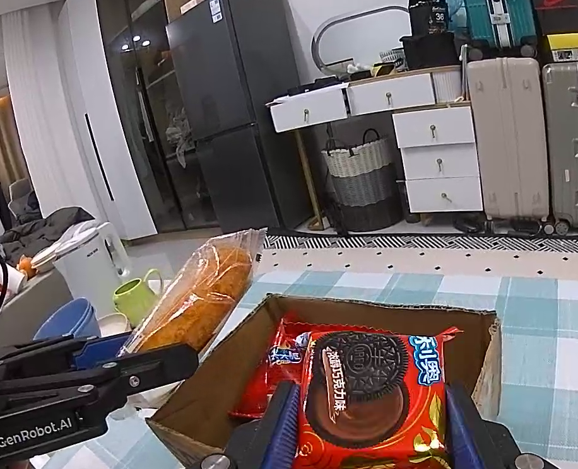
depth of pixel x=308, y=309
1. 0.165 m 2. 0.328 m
2
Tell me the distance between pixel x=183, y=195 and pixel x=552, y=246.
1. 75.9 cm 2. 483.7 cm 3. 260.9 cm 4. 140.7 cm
3
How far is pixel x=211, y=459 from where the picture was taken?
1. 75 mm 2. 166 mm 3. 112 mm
1
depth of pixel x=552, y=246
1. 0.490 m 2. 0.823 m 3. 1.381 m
3
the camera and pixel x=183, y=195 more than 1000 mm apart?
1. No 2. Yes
2
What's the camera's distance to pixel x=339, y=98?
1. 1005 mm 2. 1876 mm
2
